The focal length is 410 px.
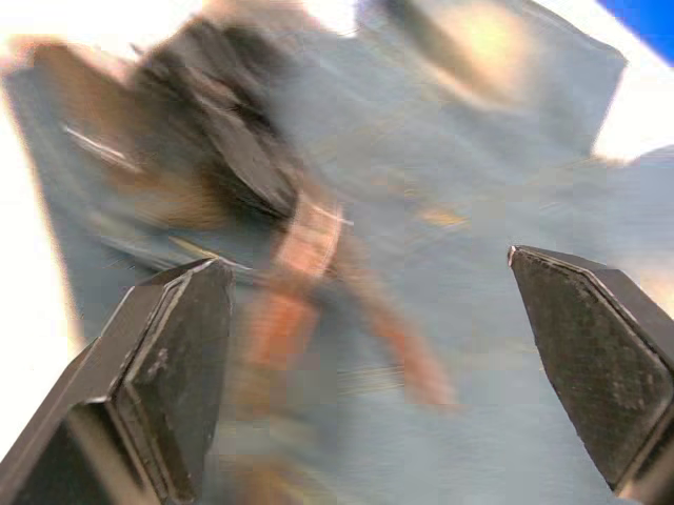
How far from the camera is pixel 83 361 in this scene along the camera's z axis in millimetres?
61

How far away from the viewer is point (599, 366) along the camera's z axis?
70 millimetres

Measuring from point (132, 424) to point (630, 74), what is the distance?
1.745 feet

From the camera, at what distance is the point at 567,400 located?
0.265 ft

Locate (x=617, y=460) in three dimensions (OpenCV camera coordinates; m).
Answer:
(0.046, 0.035, 0.067)

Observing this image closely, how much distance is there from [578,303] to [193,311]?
0.232ft

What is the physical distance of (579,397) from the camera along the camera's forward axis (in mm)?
76

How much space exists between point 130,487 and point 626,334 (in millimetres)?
79

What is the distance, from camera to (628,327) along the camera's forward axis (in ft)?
0.210

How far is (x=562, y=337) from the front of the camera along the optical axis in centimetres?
8.1

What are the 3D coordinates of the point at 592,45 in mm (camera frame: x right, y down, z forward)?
(267, -212, 426)

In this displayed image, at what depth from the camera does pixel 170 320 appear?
2.62 inches

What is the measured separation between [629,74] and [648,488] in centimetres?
48.9

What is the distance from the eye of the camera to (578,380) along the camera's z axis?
0.251 ft

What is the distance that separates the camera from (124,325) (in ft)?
0.215

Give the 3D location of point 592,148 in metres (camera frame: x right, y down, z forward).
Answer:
(0.217, -0.085, 0.346)

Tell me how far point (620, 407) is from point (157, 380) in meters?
0.073
